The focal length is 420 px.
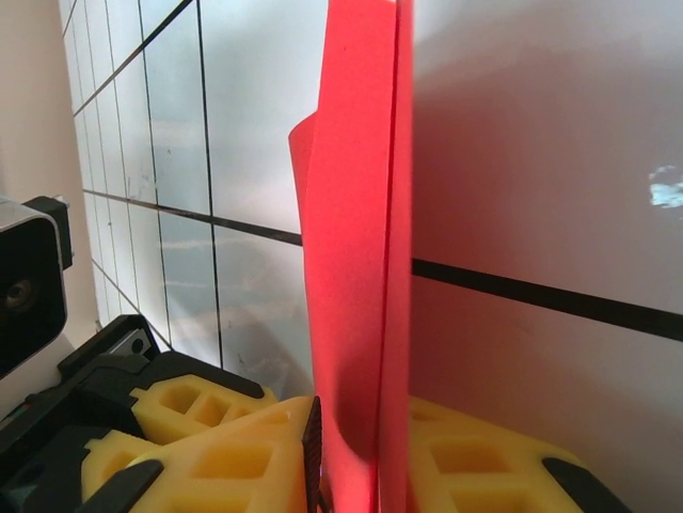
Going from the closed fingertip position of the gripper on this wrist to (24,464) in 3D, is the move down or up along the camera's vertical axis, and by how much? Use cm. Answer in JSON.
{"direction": "down", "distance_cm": 2.1}

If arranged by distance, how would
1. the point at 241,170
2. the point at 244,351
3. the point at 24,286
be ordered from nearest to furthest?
the point at 24,286 < the point at 241,170 < the point at 244,351

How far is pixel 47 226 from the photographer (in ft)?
0.370

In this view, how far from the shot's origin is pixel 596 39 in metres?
0.063

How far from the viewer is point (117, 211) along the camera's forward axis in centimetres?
40.4

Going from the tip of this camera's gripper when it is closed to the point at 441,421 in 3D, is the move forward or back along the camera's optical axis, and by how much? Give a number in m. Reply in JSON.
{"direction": "back", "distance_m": 0.018}

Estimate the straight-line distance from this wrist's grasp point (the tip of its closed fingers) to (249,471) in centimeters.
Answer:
2.9

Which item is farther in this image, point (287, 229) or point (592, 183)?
point (287, 229)

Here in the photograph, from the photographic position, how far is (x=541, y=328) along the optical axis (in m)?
0.076

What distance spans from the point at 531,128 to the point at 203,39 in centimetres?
16.2

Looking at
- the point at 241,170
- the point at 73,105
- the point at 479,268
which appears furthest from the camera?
the point at 73,105

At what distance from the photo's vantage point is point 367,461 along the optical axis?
0.082 metres

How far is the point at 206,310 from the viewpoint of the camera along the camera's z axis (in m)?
0.227

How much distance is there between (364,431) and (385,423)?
0.013 meters

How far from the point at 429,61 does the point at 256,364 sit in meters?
0.139

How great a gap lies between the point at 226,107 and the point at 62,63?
0.587 metres

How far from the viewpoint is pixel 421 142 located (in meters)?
0.093

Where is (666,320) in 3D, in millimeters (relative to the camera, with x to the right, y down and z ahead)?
(47, 9, 61)

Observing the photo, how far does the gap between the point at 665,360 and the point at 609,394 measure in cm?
1.1

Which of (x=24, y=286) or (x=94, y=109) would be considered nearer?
(x=24, y=286)

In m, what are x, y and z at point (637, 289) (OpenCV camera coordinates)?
(0.045, 0.004, 0.063)

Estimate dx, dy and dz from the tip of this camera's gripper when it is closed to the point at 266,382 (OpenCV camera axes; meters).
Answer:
(-0.033, 0.016, 0.083)

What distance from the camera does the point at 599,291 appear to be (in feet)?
0.221

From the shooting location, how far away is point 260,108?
149 mm

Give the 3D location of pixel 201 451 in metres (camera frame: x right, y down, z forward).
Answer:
(-0.022, 0.030, 0.067)

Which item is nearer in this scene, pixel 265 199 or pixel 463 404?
pixel 463 404

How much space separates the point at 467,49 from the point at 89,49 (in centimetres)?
47.0
